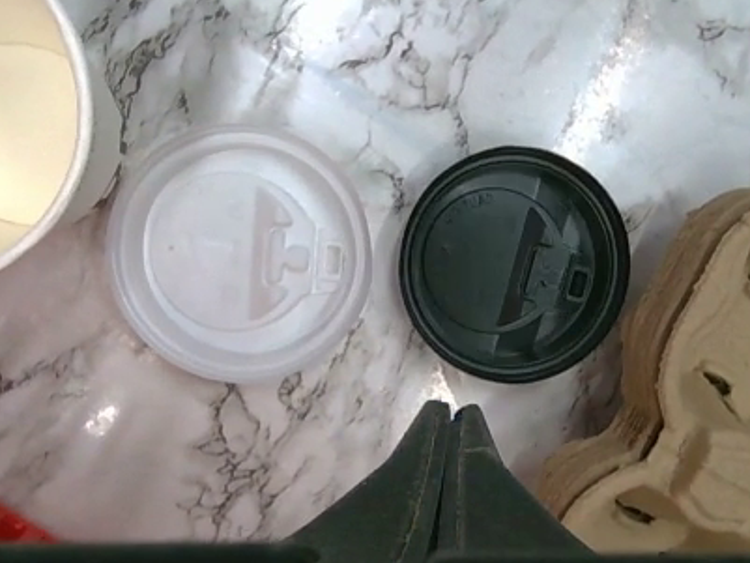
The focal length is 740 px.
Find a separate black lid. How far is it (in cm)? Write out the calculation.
Location: (513, 249)
Edges: (515, 148), (515, 382)
Span in pixels = 382 − 148 = 234 px
True span ≈ 9.2 cm
Distance from the camera = focal length × true span / span in pixels = 740 × 9.2 / 234 = 29.1 cm
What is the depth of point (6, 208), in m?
0.256
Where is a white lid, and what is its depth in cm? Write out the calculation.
Location: (240, 240)
Edges: (109, 255), (369, 255)
Span in pixels = 369 − 109 = 260 px
True span ≈ 9.5 cm
Distance from the camera = focal length × true span / span in pixels = 740 × 9.5 / 260 = 27.0 cm
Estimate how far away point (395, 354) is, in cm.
30.1
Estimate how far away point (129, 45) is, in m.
0.259
